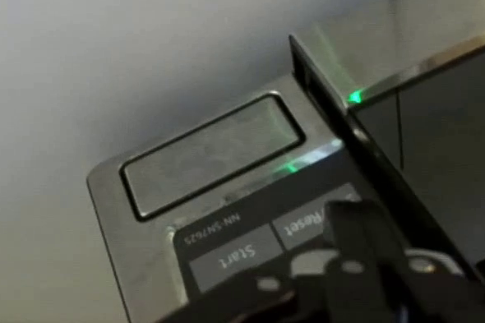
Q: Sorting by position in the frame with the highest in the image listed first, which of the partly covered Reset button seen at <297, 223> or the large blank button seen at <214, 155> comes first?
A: the large blank button
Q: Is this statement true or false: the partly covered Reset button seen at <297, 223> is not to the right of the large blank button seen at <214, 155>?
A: false
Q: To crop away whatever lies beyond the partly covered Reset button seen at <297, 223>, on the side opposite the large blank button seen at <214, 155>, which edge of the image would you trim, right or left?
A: right
